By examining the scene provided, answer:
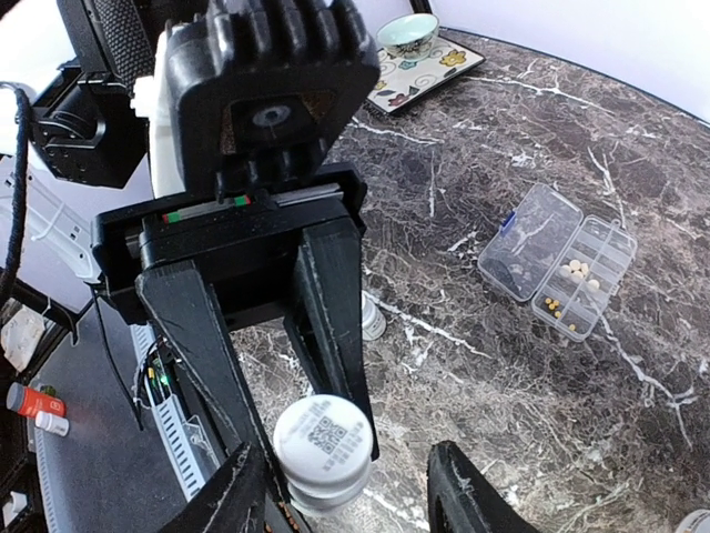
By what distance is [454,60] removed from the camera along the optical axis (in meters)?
0.581

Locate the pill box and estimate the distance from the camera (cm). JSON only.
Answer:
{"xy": [521, 238], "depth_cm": 38.3}

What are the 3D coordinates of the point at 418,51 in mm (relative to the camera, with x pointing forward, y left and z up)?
(584, -130, 376)

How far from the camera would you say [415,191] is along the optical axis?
477 millimetres

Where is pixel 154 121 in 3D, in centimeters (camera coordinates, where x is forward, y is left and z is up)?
(9.0, 5.2, 4.0)

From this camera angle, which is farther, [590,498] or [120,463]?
[120,463]

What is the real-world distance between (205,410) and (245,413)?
0.387 m

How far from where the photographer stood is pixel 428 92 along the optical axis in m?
0.573

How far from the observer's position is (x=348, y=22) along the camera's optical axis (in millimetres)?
51

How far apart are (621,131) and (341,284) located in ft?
1.622

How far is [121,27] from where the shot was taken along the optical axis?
106 millimetres

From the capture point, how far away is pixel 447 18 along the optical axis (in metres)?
0.678

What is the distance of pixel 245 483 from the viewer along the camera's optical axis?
3.03 inches

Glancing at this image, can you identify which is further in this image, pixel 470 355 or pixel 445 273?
pixel 445 273

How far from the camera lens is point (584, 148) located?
1.327 feet

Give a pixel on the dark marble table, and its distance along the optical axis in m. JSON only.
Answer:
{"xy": [621, 133], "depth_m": 0.389}

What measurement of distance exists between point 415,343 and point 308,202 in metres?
0.278

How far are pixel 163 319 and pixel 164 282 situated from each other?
1.0 cm

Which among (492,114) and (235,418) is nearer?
(235,418)
